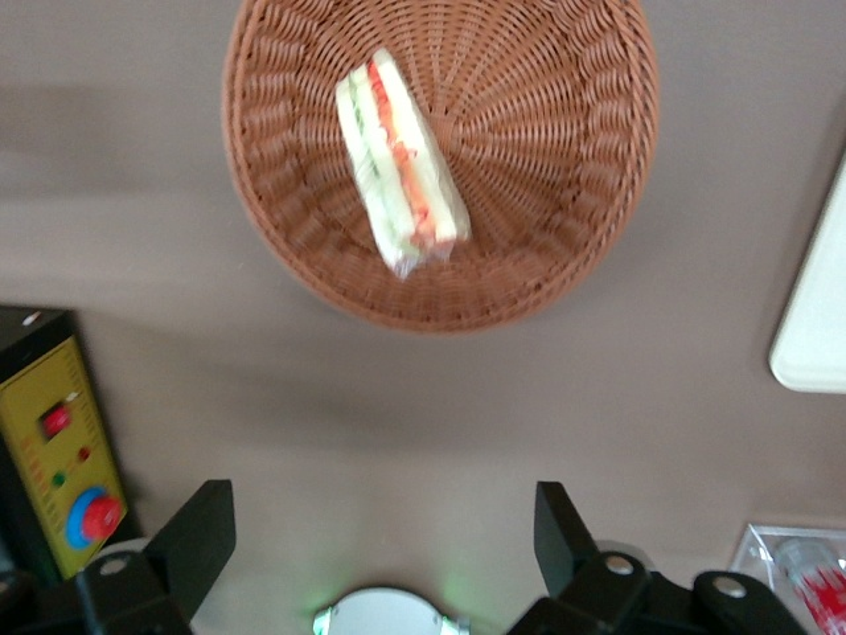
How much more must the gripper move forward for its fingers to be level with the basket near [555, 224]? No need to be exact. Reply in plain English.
Close to 26 cm.
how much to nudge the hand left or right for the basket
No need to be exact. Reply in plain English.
11 cm right or so.
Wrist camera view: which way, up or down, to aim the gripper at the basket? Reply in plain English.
Shift up.
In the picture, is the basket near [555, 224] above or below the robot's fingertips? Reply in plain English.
In the picture, the basket near [555, 224] is above the robot's fingertips.
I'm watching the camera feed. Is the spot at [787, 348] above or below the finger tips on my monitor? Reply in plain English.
In the image, the spot at [787, 348] is above the finger tips.
